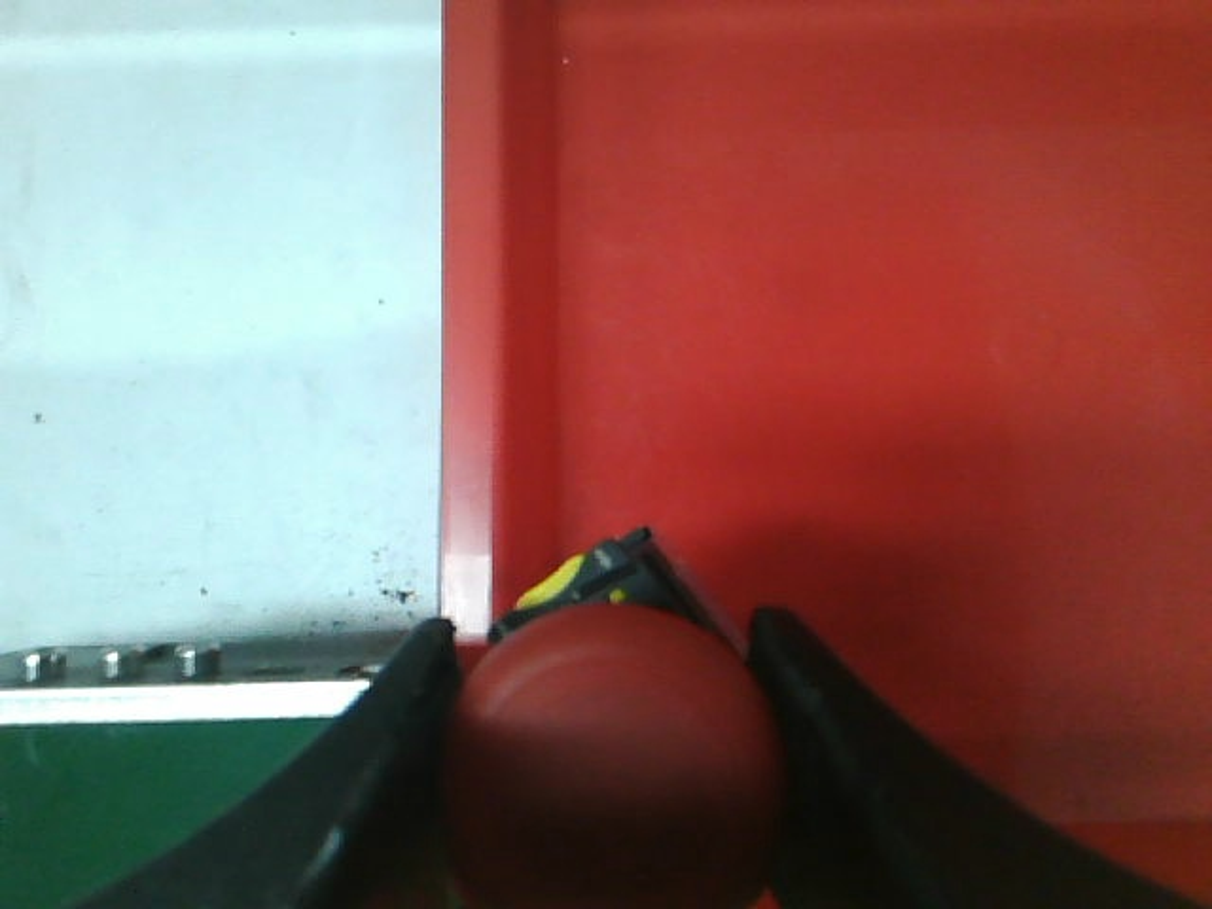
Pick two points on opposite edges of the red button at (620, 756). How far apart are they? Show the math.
Physical size ~ 3.2 cm
Endpoints: (449, 756), (779, 756)
Size in pixels = 779 - 449 = 330 px
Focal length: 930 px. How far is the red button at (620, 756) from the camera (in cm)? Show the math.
Depth = focal length * physical size / size in pixels = 930 * 3.2 / 330 = 9.0 cm
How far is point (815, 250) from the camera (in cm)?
23.3
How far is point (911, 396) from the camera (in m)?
0.227
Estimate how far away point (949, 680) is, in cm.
21.7
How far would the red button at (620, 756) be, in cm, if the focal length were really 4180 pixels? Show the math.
Depth = focal length * physical size / size in pixels = 4180 * 3.2 / 330 = 40.5 cm
